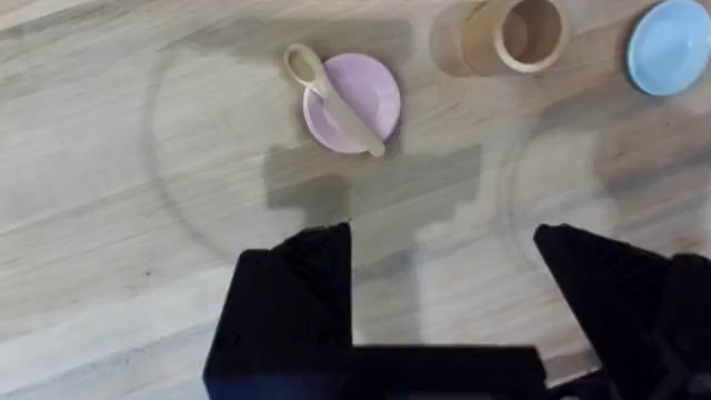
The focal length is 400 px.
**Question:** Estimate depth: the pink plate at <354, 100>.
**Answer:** Looks like 33 cm.

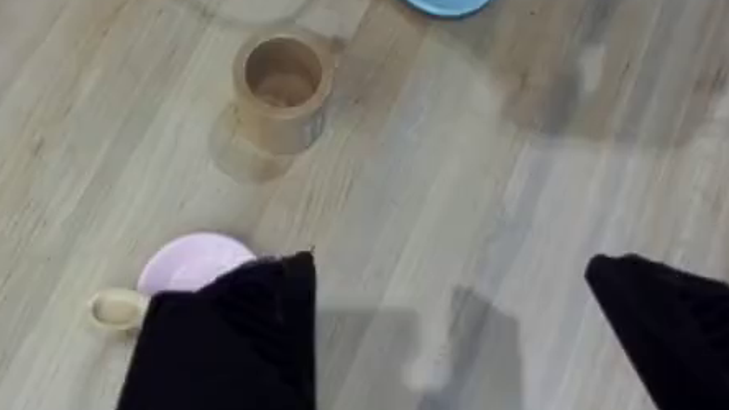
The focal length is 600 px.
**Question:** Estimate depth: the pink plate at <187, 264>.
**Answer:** Looks like 35 cm.

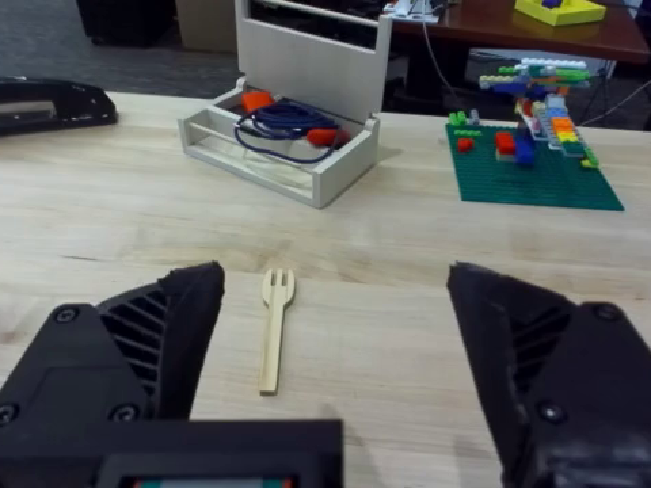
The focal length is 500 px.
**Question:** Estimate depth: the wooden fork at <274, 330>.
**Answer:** Looks like 36 cm.

